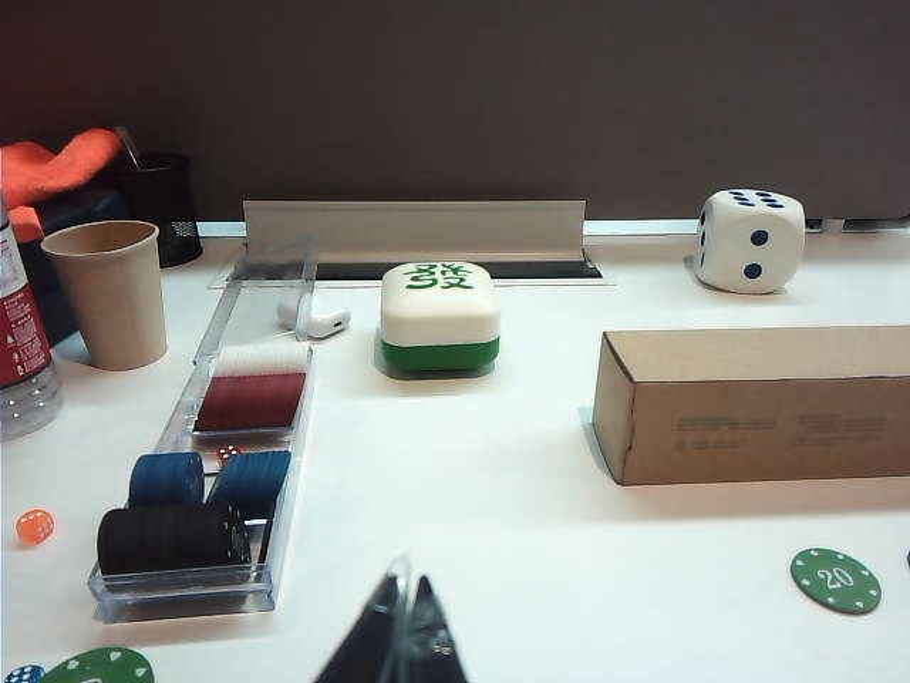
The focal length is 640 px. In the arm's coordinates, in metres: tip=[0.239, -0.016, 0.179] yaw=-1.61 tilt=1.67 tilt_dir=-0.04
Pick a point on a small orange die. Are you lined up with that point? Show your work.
Small orange die: pixel (36, 525)
Where the gripper would land, going straight down: below the image
Offset right in the image ≈ -0.208 m
Offset up in the image ≈ 0.186 m
Image right, in the arm's axes = (cos(yaw), sin(yaw)) = (cos(-1.61), sin(-1.61)) = (-0.039, -0.999)
Image up, in the arm's axes = (-sin(yaw), cos(yaw)) = (0.999, -0.039)
Move = offset right × image right + offset up × image up = -0.208 × (-0.039, -0.999) + 0.186 × (0.999, -0.039) = (0.194, 0.201) m
Goal = tip + move = (0.239, -0.016) + (0.194, 0.201) = (0.433, 0.185) m
Distance to move = √(0.194² + 0.201²) = 0.279 m
Lined up (within 0.02 m)? 0.279 ≥ 0.02, so no
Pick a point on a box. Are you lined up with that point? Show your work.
Box: pixel (768, 406)
Where the gripper would land, going straight down: below the image
Offset right in the image ≈ 0.168 m
Offset up in the image ≈ 0.237 m
Image right, in the arm's axes = (cos(yaw), sin(yaw)) = (cos(-1.61), sin(-1.61)) = (-0.039, -0.999)
Image up, in the arm's axes = (-sin(yaw), cos(yaw)) = (0.999, -0.039)
Move = offset right × image right + offset up × image up = 0.168 × (-0.039, -0.999) + 0.237 × (0.999, -0.039) = (0.230, -0.177) m
Goal = tip + move = (0.239, -0.016) + (0.230, -0.177) = (0.469, -0.193) m
Distance to move = √(0.230² + (-0.177)²) = 0.290 m
Lined up (within 0.02 m)? 0.290 ≥ 0.02, so no
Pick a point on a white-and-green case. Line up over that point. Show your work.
White-and-green case: pixel (442, 318)
Where the gripper would land, going straight down: below the image
Offset right in the image ≈ -0.011 m
Offset up in the image ≈ 0.344 m
Image right, in the arm's axes = (cos(yaw), sin(yaw)) = (cos(-1.61), sin(-1.61)) = (-0.039, -0.999)
Image up, in the arm's axes = (-sin(yaw), cos(yaw)) = (0.999, -0.039)
Move = offset right × image right + offset up × image up = -0.011 × (-0.039, -0.999) + 0.344 × (0.999, -0.039) = (0.344, -0.002) m
Goal = tip + move = (0.239, -0.016) + (0.344, -0.002) = (0.583, -0.018) m
Distance to move = √(0.344² + (-0.002)²) = 0.344 m
Lined up to begin with (within 0.02 m)? 0.344 ≥ 0.02, so no
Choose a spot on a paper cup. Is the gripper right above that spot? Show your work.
Paper cup: pixel (107, 292)
Where the gripper would land, going straight down: below the image
Offset right in the image ≈ -0.243 m
Offset up in the image ≈ 0.353 m
Image right, in the arm's axes = (cos(yaw), sin(yaw)) = (cos(-1.61), sin(-1.61)) = (-0.039, -0.999)
Image up, in the arm's axes = (-sin(yaw), cos(yaw)) = (0.999, -0.039)
Move = offset right × image right + offset up × image up = -0.243 × (-0.039, -0.999) + 0.353 × (0.999, -0.039) = (0.362, 0.229) m
Goal = tip + move = (0.239, -0.016) + (0.362, 0.229) = (0.601, 0.213) m
Distance to move = √(0.362² + 0.229²) = 0.428 m
Lined up (within 0.02 m)? 0.428 ≥ 0.02, so no
